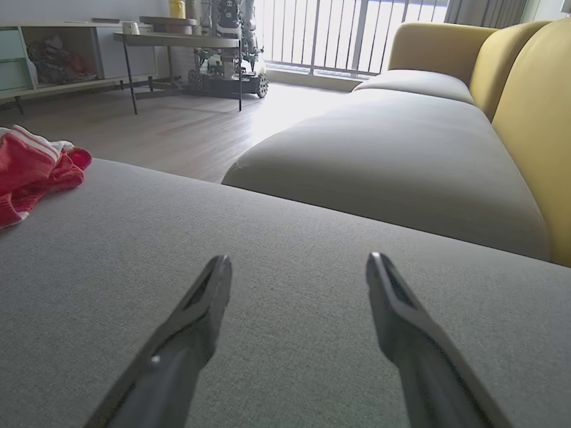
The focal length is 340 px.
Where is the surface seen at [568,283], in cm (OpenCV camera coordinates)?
(25.6, 6.3, 29.6)

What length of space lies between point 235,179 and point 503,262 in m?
0.450

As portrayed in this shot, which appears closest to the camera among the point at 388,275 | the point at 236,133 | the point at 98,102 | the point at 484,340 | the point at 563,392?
the point at 388,275

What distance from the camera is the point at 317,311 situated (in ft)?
0.773

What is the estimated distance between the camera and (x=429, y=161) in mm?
617

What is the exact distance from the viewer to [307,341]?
21.3cm

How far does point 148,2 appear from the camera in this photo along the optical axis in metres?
2.773

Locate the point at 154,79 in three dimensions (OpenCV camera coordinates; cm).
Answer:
(-109.4, -112.5, 281.1)

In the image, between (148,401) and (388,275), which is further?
(388,275)

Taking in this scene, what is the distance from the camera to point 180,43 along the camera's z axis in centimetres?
213.2

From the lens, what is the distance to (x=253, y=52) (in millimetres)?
2784

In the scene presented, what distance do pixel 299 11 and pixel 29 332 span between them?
382.9cm

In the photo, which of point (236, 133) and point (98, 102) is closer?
point (236, 133)

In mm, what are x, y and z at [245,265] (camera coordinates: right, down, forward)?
(-32, 42, 277)

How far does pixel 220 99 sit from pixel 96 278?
2655 millimetres

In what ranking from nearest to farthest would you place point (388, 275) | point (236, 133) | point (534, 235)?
point (388, 275), point (534, 235), point (236, 133)

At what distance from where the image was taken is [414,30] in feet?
7.472

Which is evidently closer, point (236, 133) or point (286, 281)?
point (286, 281)

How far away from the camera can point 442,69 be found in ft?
7.344

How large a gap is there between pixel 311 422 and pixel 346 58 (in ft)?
12.193

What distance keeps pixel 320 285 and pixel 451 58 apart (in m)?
2.469

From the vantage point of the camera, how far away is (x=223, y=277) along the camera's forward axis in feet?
0.328

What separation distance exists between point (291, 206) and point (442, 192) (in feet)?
0.929
